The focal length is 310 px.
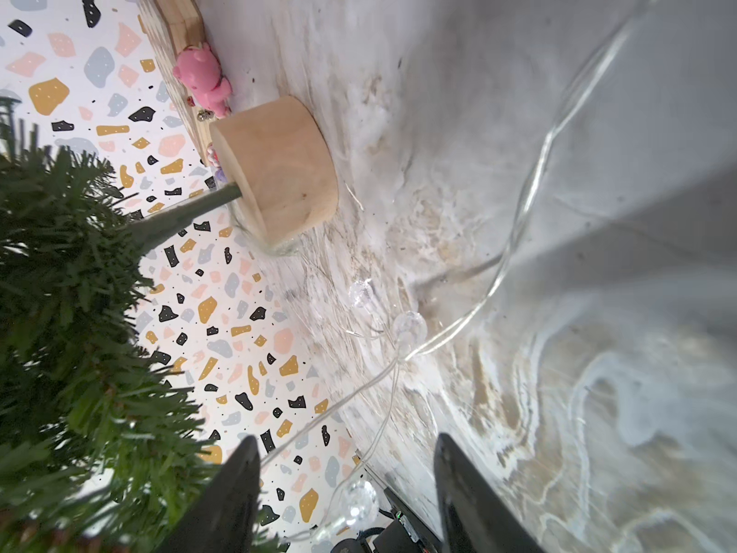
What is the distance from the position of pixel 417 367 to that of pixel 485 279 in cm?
10.4

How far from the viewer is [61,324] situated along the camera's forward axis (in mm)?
119

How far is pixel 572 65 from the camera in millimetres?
65

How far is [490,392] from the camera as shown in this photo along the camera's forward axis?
0.145 meters

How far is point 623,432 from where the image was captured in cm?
9.6

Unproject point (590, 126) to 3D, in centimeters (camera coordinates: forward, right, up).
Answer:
(6.8, 4.6, 2.9)

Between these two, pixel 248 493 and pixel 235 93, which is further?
pixel 235 93

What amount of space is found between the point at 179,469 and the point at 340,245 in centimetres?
14.7

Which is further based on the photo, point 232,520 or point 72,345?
point 72,345

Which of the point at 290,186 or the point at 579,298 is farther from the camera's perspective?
the point at 290,186

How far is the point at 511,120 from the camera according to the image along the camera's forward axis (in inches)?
3.17

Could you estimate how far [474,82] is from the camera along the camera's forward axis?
0.084 meters

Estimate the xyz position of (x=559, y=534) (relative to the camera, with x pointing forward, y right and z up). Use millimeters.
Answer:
(152, 89, -112)

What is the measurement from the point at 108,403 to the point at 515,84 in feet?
0.560

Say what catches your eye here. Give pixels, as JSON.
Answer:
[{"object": "string lights", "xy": [410, 325]}]

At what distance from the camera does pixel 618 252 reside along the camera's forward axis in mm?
75

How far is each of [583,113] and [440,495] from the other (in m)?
0.096

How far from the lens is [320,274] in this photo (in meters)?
0.299
